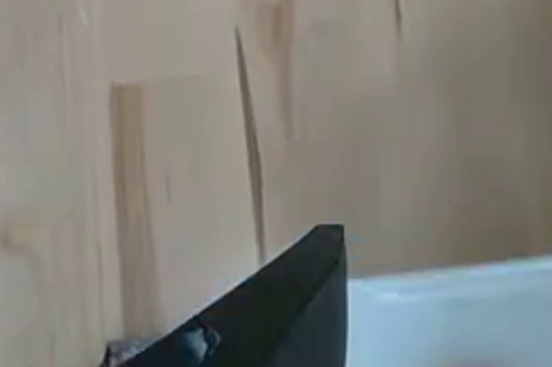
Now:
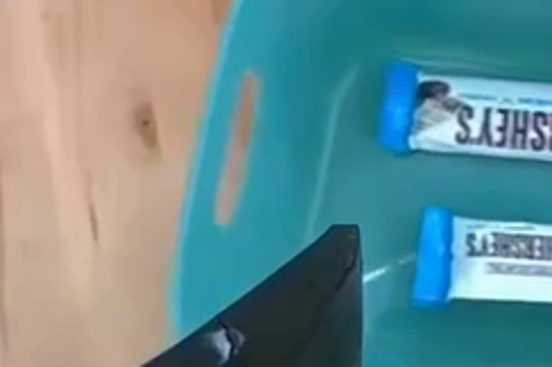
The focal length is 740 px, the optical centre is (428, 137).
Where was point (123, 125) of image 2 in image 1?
out of view
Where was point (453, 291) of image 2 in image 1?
out of view
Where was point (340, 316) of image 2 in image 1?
on the gripper
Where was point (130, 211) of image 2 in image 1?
[439, 9]
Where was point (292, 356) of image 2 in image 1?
on the gripper
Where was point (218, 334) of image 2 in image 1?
on the gripper
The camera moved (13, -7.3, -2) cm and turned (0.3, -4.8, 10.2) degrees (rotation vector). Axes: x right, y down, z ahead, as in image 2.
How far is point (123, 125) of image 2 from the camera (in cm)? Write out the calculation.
Match in image 1: out of view, so can't triangulate
Estimated depth ≈ 28.5 cm
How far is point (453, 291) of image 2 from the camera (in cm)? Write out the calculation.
Match in image 1: out of view, so can't triangulate
Estimated depth ≈ 24.2 cm
